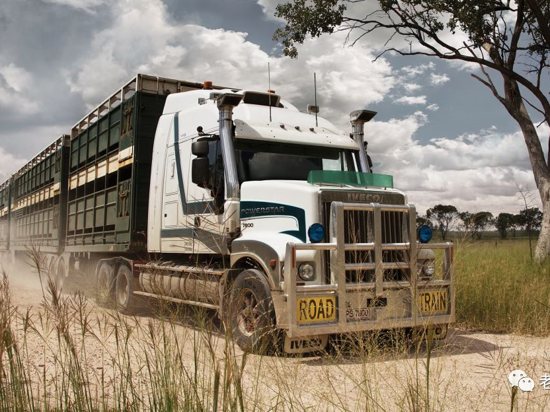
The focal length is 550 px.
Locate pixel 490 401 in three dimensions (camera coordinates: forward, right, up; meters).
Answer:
(4.39, 1.75, -1.59)

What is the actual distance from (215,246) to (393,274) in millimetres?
2388

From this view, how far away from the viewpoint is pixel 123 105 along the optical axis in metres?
10.1

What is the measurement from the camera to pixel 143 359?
475 centimetres

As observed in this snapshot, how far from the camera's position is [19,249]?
20.4 meters

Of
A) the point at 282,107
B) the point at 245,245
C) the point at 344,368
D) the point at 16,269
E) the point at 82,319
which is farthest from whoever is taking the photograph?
the point at 16,269

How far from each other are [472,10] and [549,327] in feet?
34.4

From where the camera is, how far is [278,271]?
5970 millimetres

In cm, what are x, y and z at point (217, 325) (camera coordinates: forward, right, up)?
(885, -93, -194)

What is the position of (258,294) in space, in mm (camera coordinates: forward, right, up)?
(6132, -181, -998)

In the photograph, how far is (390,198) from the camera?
6700mm

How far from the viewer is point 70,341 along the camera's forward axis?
3.04 m

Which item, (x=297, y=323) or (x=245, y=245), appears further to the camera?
(x=245, y=245)

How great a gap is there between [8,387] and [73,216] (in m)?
10.5

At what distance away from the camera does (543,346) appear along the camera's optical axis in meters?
6.52

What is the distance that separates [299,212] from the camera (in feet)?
20.5

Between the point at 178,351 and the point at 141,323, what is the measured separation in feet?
16.9

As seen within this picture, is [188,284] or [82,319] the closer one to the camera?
[82,319]

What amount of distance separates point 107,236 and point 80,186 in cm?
278

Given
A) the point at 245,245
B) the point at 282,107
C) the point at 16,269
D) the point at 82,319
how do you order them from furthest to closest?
1. the point at 16,269
2. the point at 282,107
3. the point at 245,245
4. the point at 82,319

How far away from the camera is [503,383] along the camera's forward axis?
491 centimetres

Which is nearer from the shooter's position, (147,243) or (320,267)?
(320,267)

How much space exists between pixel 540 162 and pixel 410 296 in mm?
10184
